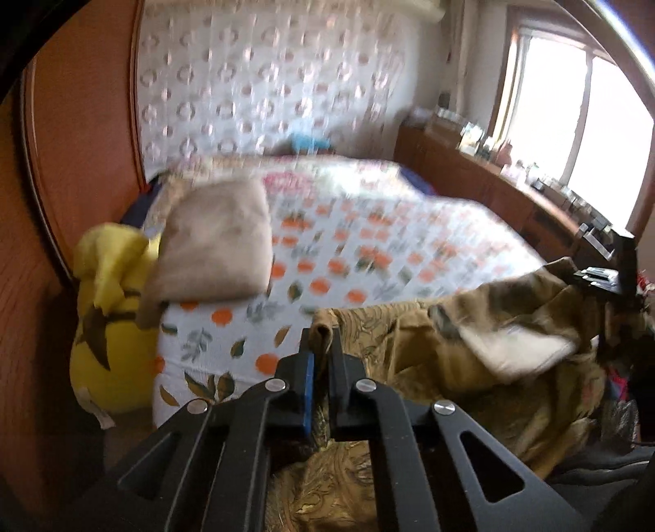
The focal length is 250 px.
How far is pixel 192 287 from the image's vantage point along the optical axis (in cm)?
21.7

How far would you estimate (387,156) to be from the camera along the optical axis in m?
2.154

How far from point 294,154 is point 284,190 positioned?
0.970 m

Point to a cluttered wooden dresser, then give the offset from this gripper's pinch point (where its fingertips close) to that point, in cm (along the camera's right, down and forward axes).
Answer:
[512,180], offset (121.0, -64.8, 105.4)

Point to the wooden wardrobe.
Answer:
(82, 123)

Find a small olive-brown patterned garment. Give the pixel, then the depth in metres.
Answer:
[414,340], 0.176 metres

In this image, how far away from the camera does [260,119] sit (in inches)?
65.23

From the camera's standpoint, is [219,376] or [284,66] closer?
[219,376]

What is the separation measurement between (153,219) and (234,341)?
714 millimetres

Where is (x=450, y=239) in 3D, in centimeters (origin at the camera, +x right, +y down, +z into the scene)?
(21.5, -6.4, 38.2)

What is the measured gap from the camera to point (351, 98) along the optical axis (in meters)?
1.706

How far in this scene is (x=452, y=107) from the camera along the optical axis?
165.4cm

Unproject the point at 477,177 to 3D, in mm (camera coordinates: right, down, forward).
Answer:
(1080, -692, 1416)

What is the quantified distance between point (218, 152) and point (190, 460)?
2113mm

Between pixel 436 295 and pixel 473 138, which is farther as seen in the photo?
pixel 473 138

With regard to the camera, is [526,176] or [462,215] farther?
[526,176]

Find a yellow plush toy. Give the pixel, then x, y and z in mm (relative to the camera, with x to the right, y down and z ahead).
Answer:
(111, 319), at (-299, 60, 267)

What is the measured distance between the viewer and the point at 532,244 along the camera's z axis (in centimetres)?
114.4

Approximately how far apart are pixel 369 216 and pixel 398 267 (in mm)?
121

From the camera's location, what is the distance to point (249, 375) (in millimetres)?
181

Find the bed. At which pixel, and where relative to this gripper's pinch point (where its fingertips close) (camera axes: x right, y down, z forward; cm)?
[369,246], offset (6.3, -7.6, 19.5)

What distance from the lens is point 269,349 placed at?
20.1cm

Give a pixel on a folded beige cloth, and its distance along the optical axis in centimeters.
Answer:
(217, 246), 25.3 centimeters
